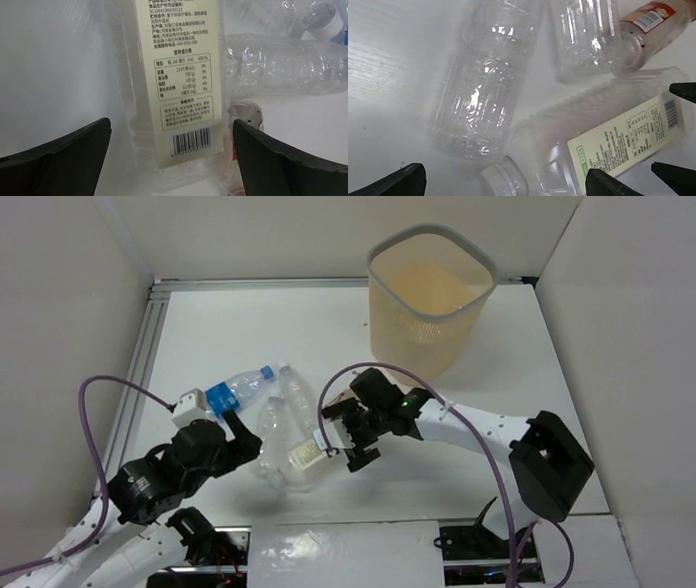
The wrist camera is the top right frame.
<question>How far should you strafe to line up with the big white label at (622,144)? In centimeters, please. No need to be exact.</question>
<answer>Best guess: 10 cm right.</answer>
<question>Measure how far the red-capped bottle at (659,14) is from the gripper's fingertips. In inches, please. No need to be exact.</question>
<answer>That's about 11 in.</answer>
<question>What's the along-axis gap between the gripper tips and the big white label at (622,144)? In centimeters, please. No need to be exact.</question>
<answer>9 cm along the approach axis.</answer>
